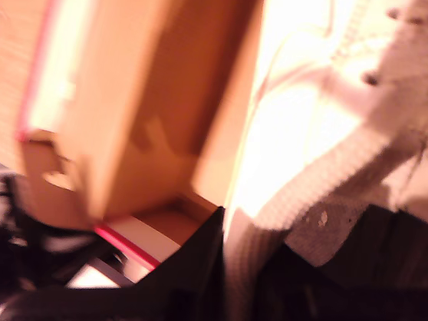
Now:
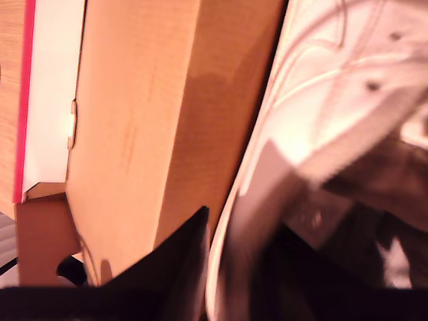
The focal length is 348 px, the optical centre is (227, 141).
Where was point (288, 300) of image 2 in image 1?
on the gripper
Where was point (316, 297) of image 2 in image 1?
on the gripper
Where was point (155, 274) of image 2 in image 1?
on the gripper
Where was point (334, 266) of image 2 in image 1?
on the gripper
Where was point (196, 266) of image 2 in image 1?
on the gripper
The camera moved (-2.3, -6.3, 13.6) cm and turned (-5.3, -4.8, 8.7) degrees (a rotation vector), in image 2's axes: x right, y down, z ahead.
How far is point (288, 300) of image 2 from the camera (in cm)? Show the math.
Match in image 1: it moves with the camera, so can't triangulate
Depth ≈ 8.9 cm
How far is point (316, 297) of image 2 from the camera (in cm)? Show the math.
Match in image 1: it moves with the camera, so can't triangulate
Depth ≈ 7.0 cm
